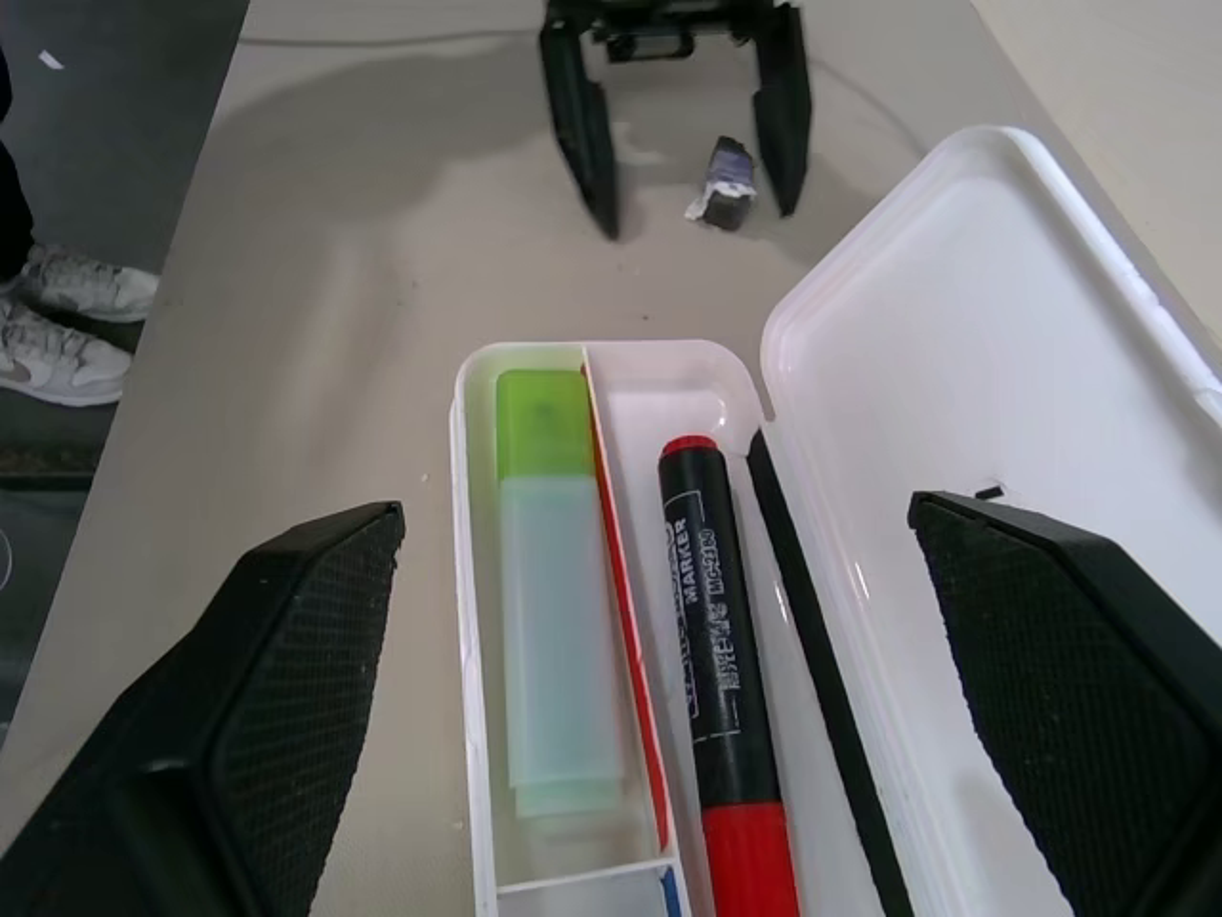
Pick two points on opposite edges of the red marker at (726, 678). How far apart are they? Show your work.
Physical size ~ 1.7 cm
Opposite edges: (686, 685), (758, 674)
Size in pixels = sqrt((758 - 686)**2 + (685 - 674)**2) = 73 px
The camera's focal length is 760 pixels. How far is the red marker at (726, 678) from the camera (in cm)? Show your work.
Distance from the camera = focal length * physical size / size in pixels = 760 * 1.7 / 73 = 17.7 cm
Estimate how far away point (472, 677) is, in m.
0.182
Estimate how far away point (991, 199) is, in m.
0.176
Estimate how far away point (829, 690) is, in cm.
19.0
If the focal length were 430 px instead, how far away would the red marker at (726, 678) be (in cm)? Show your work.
Distance from the camera = focal length * physical size / size in pixels = 430 * 1.7 / 73 = 10.0 cm
